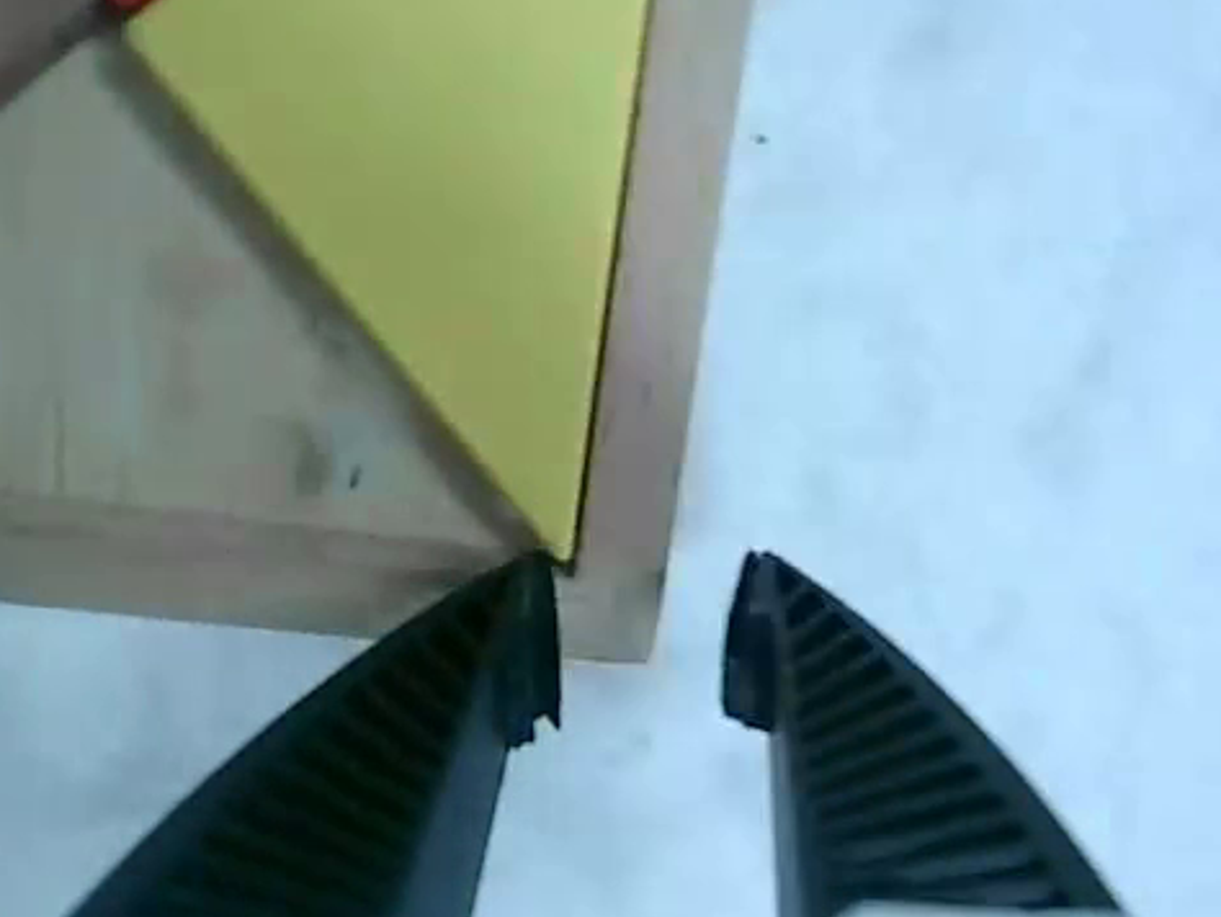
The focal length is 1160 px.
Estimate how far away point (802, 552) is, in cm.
13.0
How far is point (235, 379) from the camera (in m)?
0.123
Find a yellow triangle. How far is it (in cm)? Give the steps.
Location: (405, 50)
Endpoints: (217, 146), (620, 201)
Size in the image = √((620 - 217)² + (201 - 146)²) = 407 px
Real size ≈ 3.9 cm
Depth = focal length × real size / size in the image = 1160 × 3.9 / 407 = 11.1 cm
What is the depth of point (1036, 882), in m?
0.084
